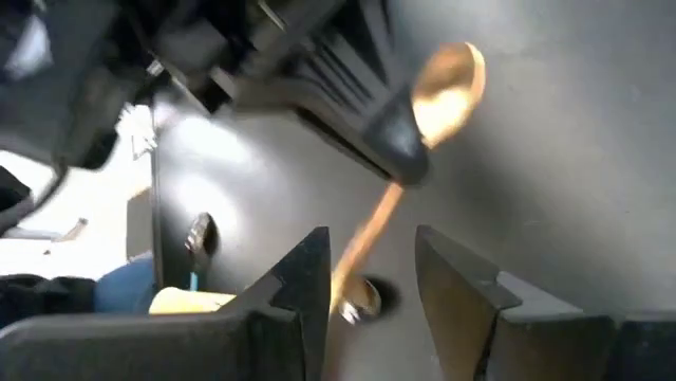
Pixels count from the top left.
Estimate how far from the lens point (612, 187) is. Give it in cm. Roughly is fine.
21 centimetres

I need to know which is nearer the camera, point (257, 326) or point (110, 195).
Point (257, 326)

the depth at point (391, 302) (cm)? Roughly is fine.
28 centimetres

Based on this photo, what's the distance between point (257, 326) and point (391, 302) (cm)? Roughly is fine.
26 centimetres

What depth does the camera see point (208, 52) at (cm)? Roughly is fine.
11 centimetres

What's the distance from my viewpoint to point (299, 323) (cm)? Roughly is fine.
6 centimetres

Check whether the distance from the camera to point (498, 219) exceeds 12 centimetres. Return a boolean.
True

